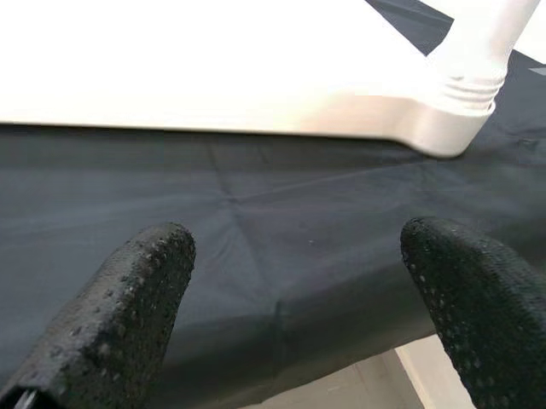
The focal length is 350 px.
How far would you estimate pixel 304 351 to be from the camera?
7.34 inches

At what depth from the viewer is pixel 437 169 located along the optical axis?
28.2cm

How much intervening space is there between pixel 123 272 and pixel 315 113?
0.746 feet

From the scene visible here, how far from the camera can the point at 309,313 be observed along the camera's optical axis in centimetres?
18.2

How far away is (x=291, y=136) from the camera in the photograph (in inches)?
10.97

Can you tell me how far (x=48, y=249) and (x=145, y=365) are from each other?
0.13 meters

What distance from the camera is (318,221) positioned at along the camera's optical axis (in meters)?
0.22

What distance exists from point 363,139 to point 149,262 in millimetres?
257

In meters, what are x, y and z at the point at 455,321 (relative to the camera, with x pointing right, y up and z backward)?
(0.040, -0.026, -0.078)

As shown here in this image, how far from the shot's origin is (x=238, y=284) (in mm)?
179

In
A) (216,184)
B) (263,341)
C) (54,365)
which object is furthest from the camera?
(216,184)

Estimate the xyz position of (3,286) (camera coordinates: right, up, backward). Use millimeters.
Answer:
(-117, -35, -149)

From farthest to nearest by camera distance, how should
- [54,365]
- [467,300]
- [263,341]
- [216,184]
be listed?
1. [216,184]
2. [263,341]
3. [467,300]
4. [54,365]

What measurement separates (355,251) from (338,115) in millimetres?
121

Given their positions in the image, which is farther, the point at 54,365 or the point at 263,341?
the point at 263,341

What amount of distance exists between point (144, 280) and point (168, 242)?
0.051 ft

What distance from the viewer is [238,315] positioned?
169 millimetres

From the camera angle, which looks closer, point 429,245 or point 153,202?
point 429,245

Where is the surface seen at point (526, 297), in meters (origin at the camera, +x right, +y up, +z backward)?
(0.045, -0.017, -0.063)

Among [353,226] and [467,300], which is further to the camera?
[353,226]

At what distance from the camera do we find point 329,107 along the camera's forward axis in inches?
10.65

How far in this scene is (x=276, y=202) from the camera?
223mm
